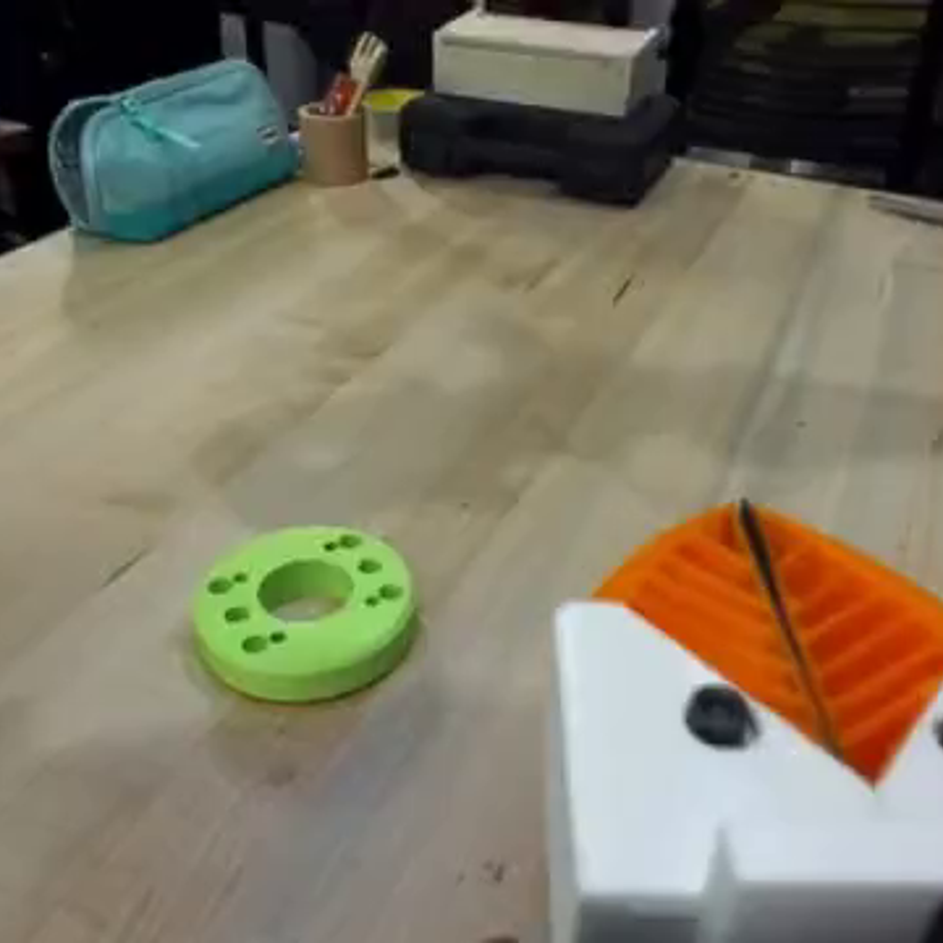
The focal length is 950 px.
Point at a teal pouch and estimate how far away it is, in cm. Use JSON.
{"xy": [166, 147], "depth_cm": 72.5}
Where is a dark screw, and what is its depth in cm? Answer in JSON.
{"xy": [732, 734], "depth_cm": 11.1}
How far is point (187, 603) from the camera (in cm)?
41.2
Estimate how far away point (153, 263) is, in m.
0.703
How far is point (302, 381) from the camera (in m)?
0.574
